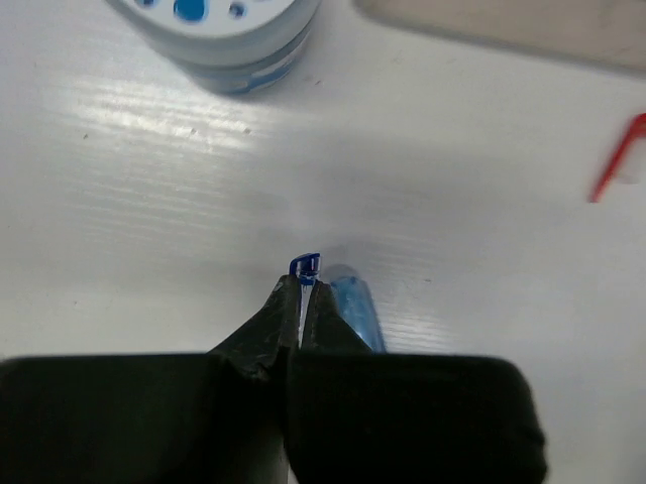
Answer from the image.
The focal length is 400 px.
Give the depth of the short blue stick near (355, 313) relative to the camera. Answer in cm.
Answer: 17.7 cm.
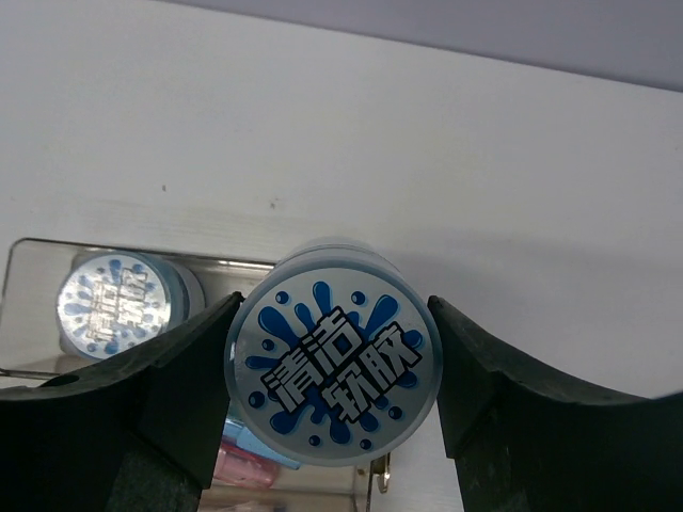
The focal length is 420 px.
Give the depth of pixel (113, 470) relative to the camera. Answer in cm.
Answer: 6.9 cm.
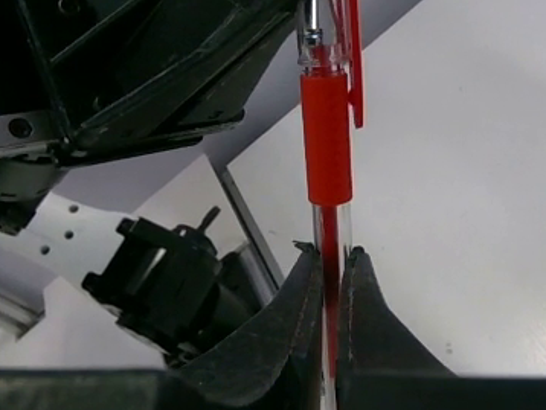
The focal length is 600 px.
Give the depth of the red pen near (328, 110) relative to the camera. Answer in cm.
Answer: 12.4 cm.
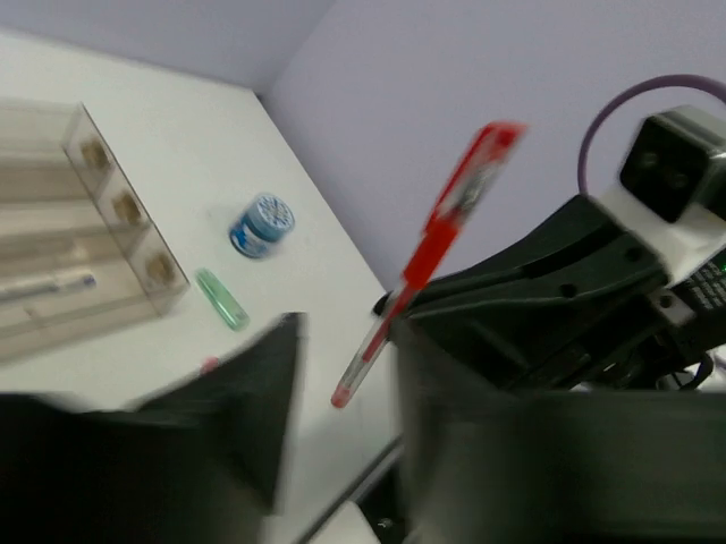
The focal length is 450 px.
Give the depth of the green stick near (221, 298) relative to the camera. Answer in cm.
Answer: 53.5 cm.
